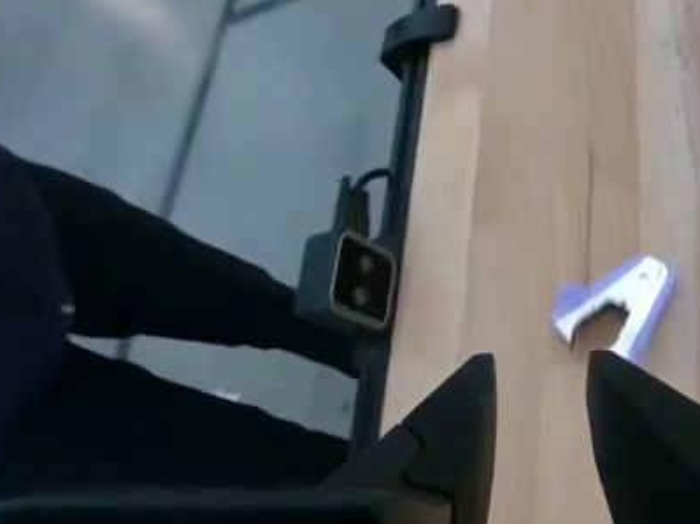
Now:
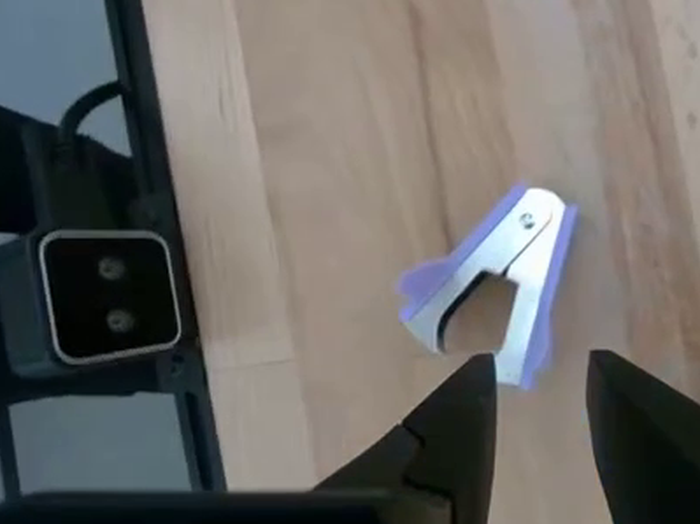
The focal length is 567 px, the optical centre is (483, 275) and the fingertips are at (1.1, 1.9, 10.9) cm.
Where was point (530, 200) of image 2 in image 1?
[646, 264]
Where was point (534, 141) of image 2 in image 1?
[654, 231]
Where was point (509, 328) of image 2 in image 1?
[618, 340]
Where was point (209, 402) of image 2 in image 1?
[385, 375]
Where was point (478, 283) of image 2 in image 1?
[605, 302]
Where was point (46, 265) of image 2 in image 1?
[340, 247]
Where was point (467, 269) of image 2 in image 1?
[598, 296]
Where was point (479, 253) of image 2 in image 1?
[608, 289]
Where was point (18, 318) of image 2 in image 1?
[313, 273]
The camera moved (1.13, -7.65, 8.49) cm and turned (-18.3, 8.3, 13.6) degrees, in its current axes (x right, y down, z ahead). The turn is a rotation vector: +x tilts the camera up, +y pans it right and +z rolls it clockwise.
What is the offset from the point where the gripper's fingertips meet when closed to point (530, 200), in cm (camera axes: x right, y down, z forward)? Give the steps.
In image 1: (646, 264)
Lens distortion: small
With the camera's turn undone = (646, 264) rotated by (18.3, -8.3, -13.6) degrees = (539, 49)
Shift in y = 49 - 200 = -151 px
Pixels from centre = 49 - 275 = -226 px
Depth = (focal length * move down - pixels from centre * move ahead) / shift = (567 * (-7.65) - (-226) * 8.49) / (-151) = (-4337.55 - (-1918.74)) / (-151) = -2418.81 / (-151) = 16.0 cm
Right of the camera = (x - centre x) * depth / focal length = (530 - 483) * 16.0 / 567 = 1.3 cm
Down from the camera = (y - centre y) * depth / focal length = (200 - 275) * 16.0 / 567 = -2.1 cm
Offset = (right, down, depth) - fingertips = (1.3, -2.1, 16.0) - (1.1, 1.9, 10.9) = (0.2, -4.0, 5.1) cm
Between the fingers? no
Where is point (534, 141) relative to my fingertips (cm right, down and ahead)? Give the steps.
In image 1: (654, 231)
Lens distortion: small
With the camera's turn undone = (654, 231) rotated by (18.3, -8.3, -13.6) degrees = (541, 11)
Shift in y = 11 - 141 = -130 px
Pixels from centre = 11 - 275 = -264 px
Depth = (focal length * move down - pixels from centre * move ahead) / shift = (567 * (-7.65) - (-264) * 8.49) / (-130) = (-4337.55 - (-2241.36)) / (-130) = -2096.19 / (-130) = 16.1 cm
Right of the camera = (x - centre x) * depth / focal length = (534 - 483) * 16.1 / 567 = 1.4 cm
Down from the camera = (y - centre y) * depth / focal length = (141 - 275) * 16.1 / 567 = -3.8 cm
Offset = (right, down, depth) - fingertips = (1.4, -3.8, 16.1) - (1.1, 1.9, 10.9) = (0.3, -5.7, 5.2) cm
Between the fingers? no
